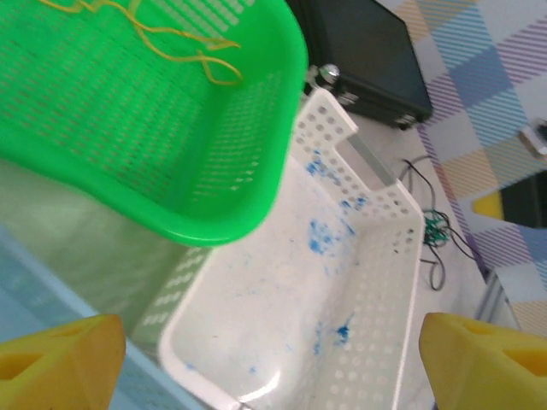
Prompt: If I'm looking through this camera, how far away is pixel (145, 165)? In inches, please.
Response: 11.2 in, roughly.

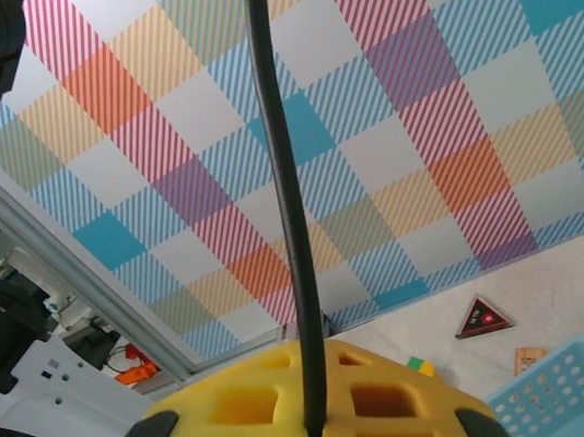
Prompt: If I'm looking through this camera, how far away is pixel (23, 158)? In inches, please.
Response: 24.7 in, roughly.

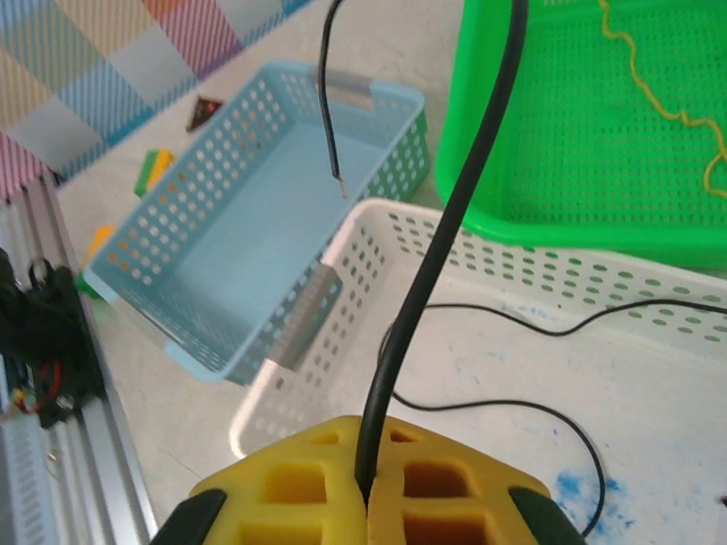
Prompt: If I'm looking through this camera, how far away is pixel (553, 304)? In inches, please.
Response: 13.6 in, roughly.

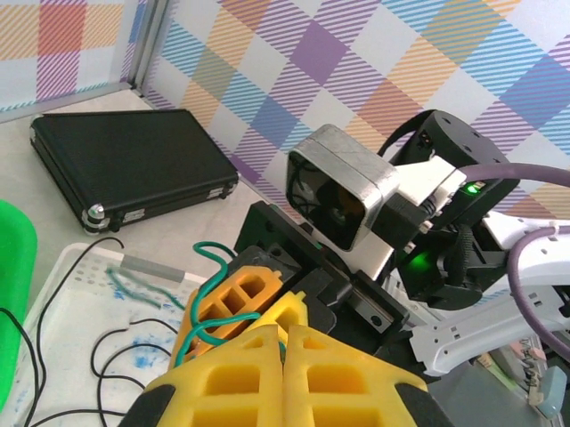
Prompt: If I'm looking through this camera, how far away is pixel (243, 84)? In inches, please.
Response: 30.2 in, roughly.

